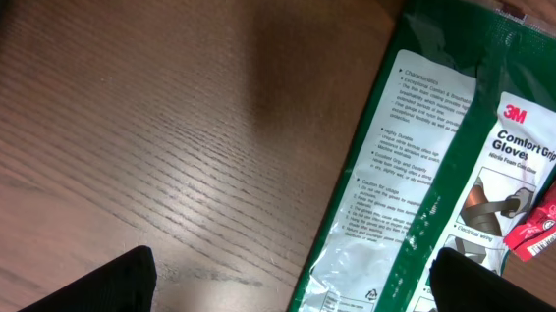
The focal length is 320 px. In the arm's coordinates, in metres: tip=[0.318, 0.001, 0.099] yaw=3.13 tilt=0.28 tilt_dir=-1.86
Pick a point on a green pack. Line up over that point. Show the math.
Green pack: at (486, 86)
Where the gripper would land: (275, 173)
Offset right in the image ≈ 0.124 m
Offset up in the image ≈ 0.055 m
Image right, in the arm's axes = (cos(yaw), sin(yaw)) = (cos(3.13), sin(3.13)) = (-1.000, 0.012)
Image up, in the arm's axes = (-sin(yaw), cos(yaw)) = (-0.012, -1.000)
Move = offset right * image right + offset up * image up = 0.124 * (-1.000, 0.012) + 0.055 * (-0.012, -1.000) = (-0.125, -0.054) m
Goal = tip + move = (0.318, 0.001) + (-0.125, -0.054) = (0.193, -0.053) m
Length of the move = sqrt((-0.125)^2 + (-0.054)^2) = 0.136 m
Lined up before moving (within 0.02 m)? 0.136 >= 0.02, so no
